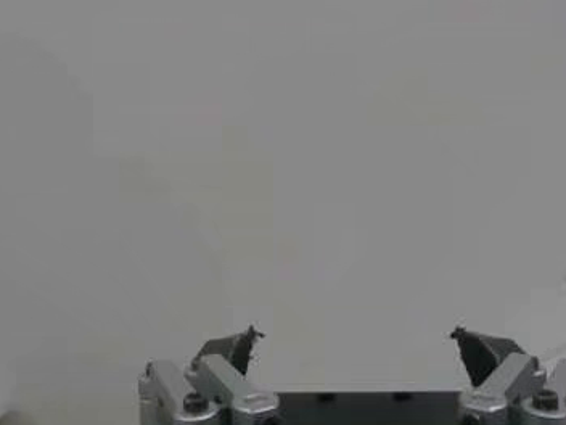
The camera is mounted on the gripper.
the spot at <454, 268> range from camera ... 58.7 cm
the spot at <4, 190> depth estimate ... 62.7 cm
camera-to-spot at <100, 408> distance ... 64.2 cm
the spot at <24, 34> depth from viewpoint ... 60.7 cm
